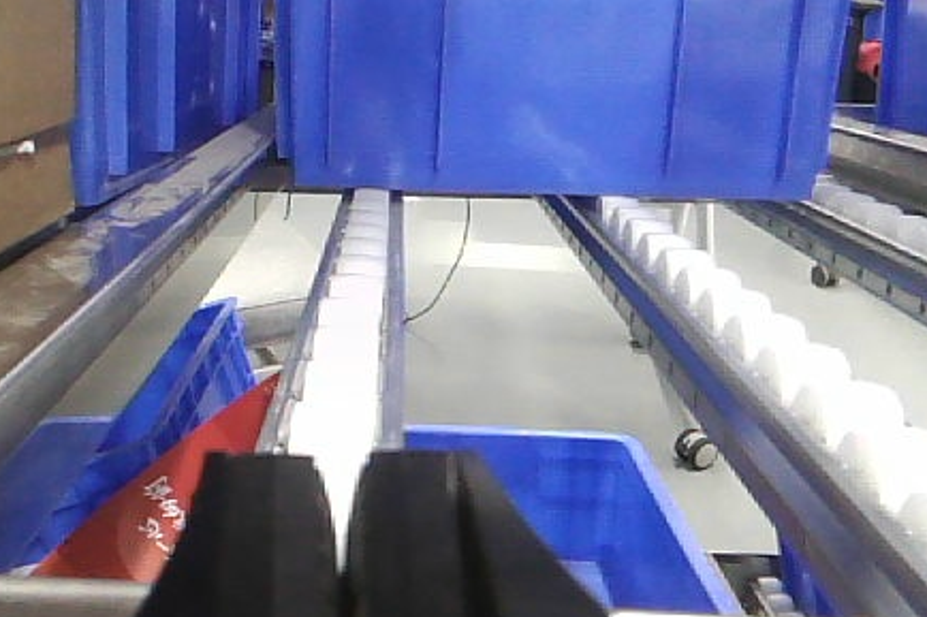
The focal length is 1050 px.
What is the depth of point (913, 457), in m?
0.28
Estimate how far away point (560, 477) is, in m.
1.00
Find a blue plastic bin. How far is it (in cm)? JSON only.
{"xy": [513, 41], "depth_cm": 62.5}
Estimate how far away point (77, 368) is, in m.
0.34
